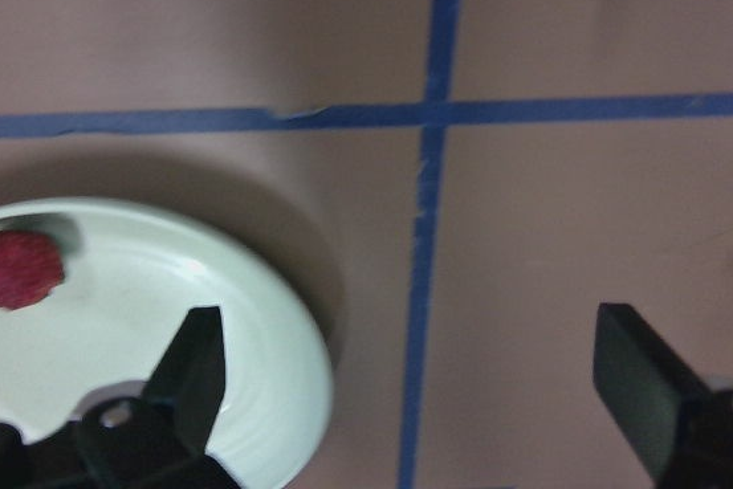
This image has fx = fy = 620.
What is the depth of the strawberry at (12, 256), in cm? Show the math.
Real size ≈ 3.0 cm
Edges: (6, 230), (25, 305)
Apparent size = √((25 - 6)² + (305 - 230)²) = 77 px
Depth = focal length × real size / apparent size = 620 × 3.0 / 77 = 24.2 cm
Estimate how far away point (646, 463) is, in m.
0.118
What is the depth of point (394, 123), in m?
0.234
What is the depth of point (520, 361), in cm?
29.7
